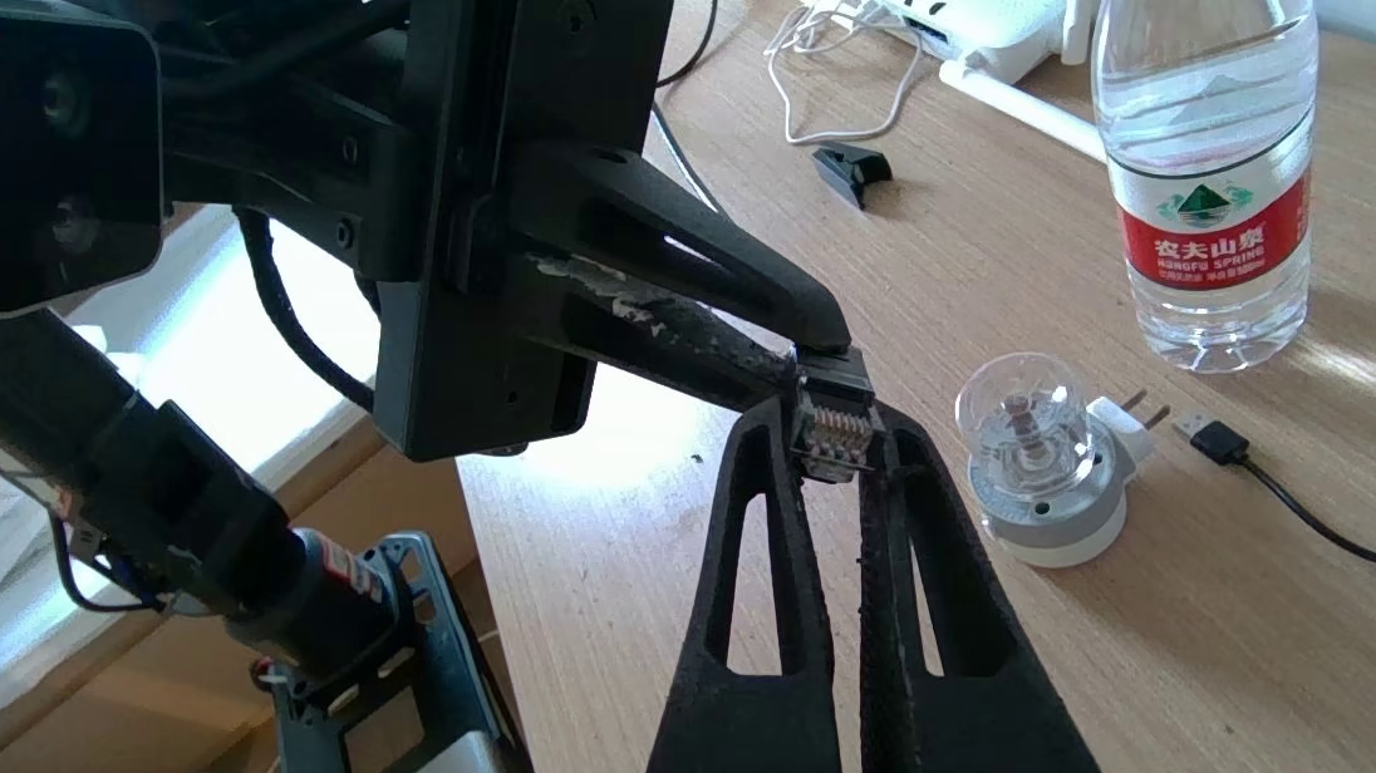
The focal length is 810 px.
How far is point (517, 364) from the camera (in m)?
0.198
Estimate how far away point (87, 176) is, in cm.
13.9
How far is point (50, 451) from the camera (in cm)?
42.2
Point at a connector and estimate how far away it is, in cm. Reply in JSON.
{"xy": [1220, 443], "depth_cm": 33.1}
